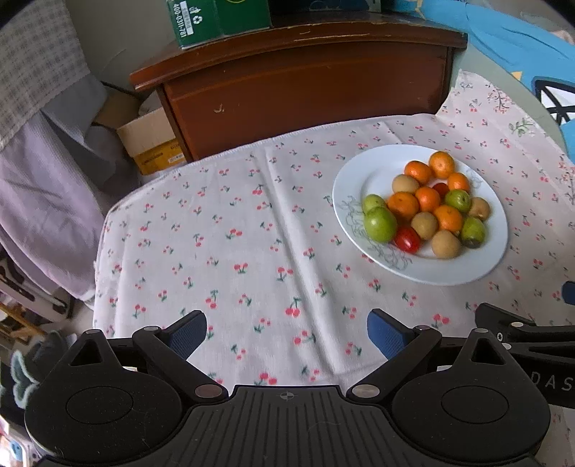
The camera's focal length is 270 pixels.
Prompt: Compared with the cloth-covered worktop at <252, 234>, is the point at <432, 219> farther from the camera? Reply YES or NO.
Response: NO

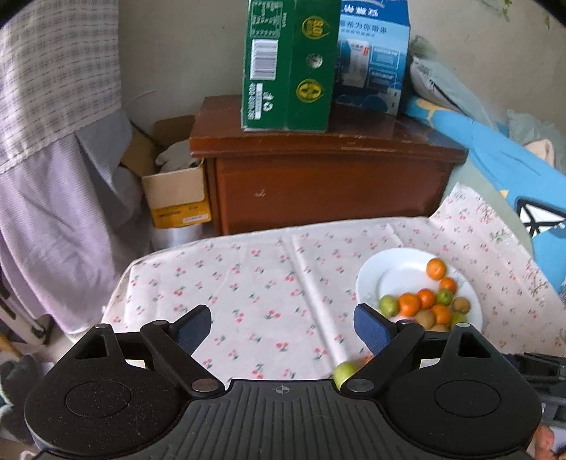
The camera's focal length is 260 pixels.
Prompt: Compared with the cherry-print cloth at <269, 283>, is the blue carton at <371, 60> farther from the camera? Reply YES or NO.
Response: YES

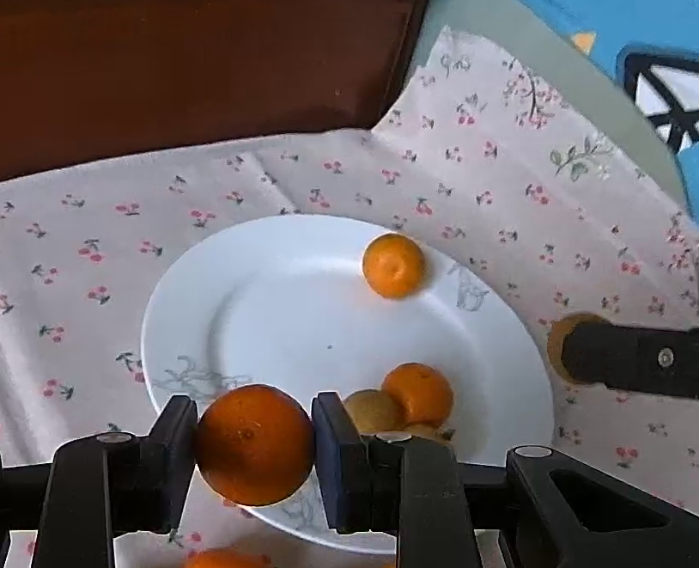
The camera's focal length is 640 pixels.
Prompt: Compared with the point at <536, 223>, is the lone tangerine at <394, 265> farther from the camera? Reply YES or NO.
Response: NO

